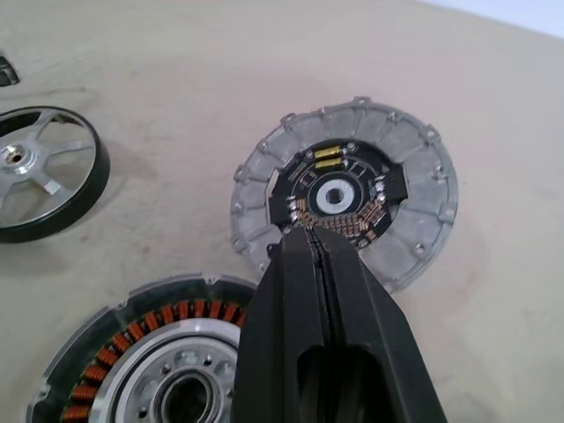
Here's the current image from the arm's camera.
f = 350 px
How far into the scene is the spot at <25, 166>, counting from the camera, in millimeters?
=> The depth is 198 mm.
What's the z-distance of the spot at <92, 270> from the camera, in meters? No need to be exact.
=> Estimated at 0.17 m.
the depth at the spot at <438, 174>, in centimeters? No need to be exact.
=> Around 13 cm.
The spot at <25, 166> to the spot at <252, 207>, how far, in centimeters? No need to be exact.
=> The distance is about 14 cm.
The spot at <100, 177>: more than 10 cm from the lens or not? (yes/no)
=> Yes
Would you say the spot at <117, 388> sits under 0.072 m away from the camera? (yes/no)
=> No
